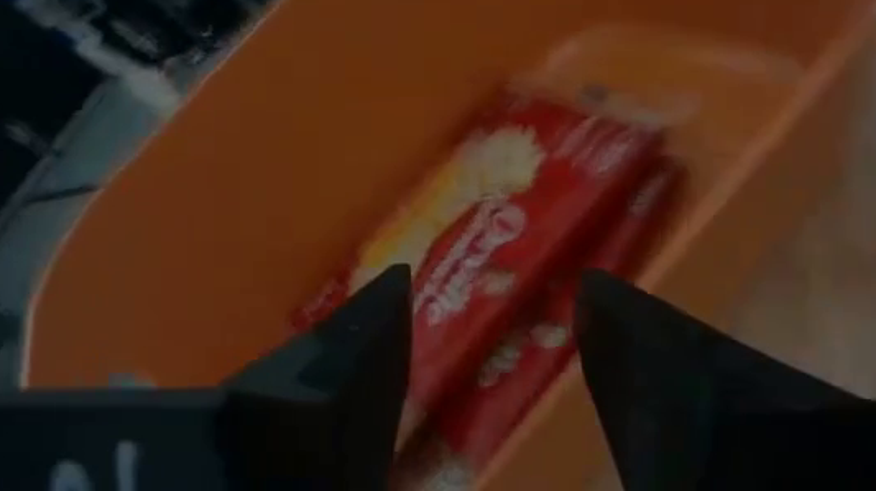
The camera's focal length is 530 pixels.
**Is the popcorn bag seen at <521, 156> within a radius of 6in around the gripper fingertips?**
yes

